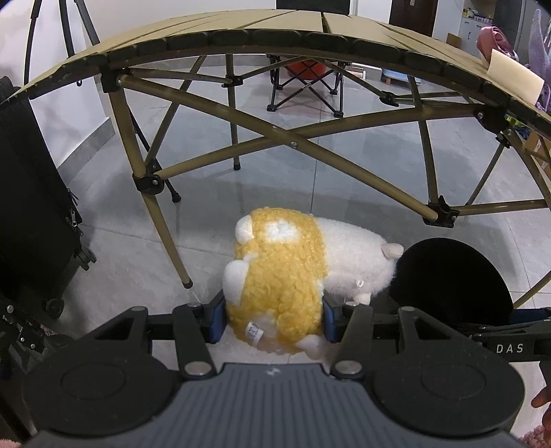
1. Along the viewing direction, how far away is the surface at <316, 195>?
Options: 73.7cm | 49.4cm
73.7cm
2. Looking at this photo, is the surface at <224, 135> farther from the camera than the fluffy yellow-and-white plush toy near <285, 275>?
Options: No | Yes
Yes
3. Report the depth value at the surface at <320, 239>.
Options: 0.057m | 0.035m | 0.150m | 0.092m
0.150m
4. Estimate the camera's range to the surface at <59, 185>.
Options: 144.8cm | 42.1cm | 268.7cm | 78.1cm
42.1cm
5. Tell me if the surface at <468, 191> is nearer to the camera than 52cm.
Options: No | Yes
No
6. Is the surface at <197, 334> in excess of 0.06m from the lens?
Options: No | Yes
Yes
